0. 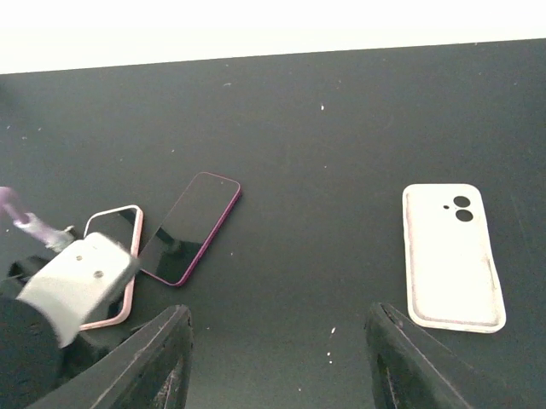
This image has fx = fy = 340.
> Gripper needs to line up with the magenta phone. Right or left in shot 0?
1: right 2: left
2
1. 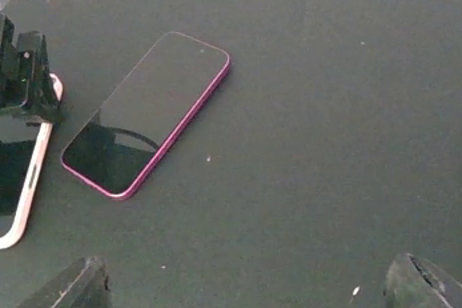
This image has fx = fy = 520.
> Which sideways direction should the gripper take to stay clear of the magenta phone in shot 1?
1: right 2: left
1
